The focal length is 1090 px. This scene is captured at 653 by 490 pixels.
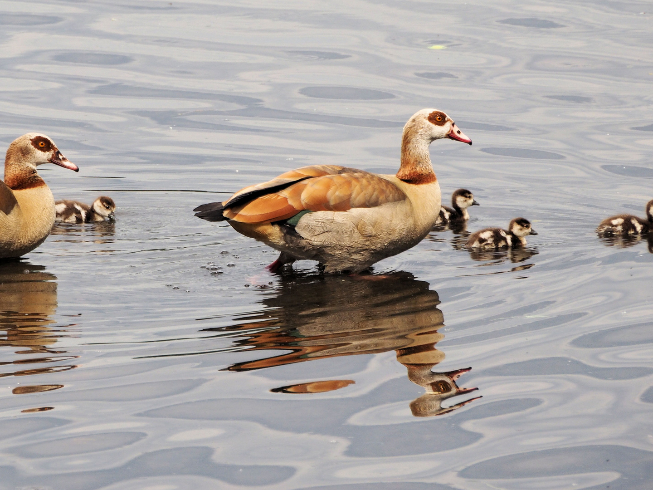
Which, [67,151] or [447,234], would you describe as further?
[67,151]

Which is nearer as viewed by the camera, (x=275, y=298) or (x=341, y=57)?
(x=275, y=298)

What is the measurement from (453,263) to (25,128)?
730 centimetres

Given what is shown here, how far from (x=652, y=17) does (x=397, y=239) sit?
554 inches

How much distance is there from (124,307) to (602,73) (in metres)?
11.8

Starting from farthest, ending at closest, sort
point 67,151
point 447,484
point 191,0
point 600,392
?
point 191,0
point 67,151
point 600,392
point 447,484

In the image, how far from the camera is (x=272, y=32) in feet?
65.7

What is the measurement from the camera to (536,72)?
1802 centimetres

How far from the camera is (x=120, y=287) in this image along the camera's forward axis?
29.6 feet

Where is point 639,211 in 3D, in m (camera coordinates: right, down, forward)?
(3.46, -0.37, 12.27)

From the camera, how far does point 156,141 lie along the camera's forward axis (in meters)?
14.7

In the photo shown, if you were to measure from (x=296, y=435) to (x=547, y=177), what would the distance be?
820 cm

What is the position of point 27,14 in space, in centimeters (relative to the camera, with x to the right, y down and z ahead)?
(-569, -440, 2042)

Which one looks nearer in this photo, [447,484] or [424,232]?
[447,484]

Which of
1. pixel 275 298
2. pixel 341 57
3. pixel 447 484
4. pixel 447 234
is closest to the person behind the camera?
pixel 447 484

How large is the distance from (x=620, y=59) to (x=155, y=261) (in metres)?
11.4

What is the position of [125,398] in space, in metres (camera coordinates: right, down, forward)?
(-1.22, 0.94, 6.57)

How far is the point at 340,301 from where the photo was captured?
8.81m

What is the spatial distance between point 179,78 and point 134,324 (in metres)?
9.96

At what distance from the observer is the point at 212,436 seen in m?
6.18

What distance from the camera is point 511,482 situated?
230 inches

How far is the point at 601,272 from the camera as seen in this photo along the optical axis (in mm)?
9708

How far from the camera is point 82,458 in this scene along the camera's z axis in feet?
19.1
